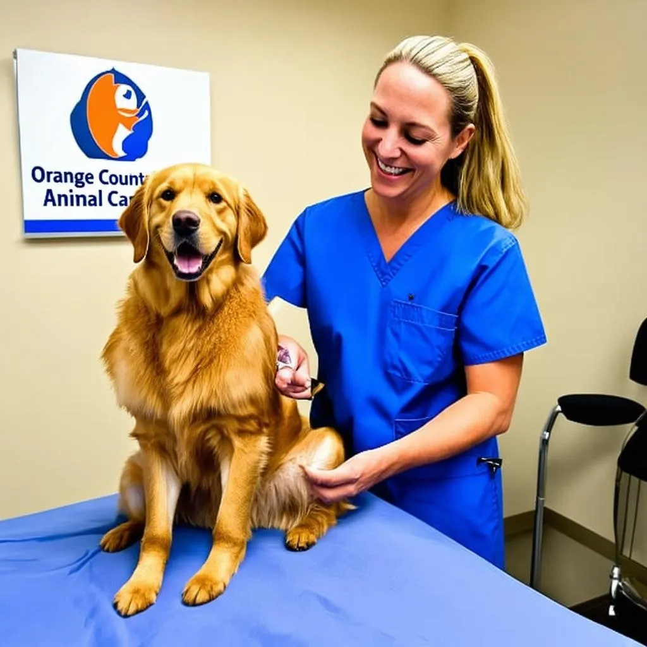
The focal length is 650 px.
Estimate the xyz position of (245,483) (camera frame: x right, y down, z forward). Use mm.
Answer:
(-132, 270, 1095)

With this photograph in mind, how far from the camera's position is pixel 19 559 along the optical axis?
3.56ft

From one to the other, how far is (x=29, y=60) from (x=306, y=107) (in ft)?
3.23

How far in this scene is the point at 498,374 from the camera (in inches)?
49.0

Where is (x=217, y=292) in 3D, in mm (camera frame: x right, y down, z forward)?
(-182, -54, 1108)

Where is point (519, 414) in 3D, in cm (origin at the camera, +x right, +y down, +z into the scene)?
(80, 37, 264)

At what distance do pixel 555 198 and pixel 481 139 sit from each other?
46.4 inches

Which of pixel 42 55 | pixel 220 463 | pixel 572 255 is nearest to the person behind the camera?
pixel 220 463

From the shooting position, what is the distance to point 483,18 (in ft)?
8.68

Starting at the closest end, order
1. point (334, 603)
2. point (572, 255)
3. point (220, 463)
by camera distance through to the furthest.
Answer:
point (334, 603) → point (220, 463) → point (572, 255)

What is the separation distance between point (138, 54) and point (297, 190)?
74cm

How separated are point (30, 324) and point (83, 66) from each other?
32.7 inches

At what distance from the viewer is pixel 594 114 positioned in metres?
2.20

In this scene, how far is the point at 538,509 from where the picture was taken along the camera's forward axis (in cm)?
216

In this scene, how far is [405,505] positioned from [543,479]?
37.9 inches

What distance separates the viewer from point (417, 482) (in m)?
1.30

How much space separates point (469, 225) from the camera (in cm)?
129

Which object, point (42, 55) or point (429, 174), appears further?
point (42, 55)

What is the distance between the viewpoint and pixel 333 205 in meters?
1.44

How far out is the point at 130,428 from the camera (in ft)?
7.74

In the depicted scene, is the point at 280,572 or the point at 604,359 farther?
the point at 604,359

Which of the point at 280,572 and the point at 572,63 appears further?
the point at 572,63

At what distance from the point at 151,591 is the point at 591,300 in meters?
1.85
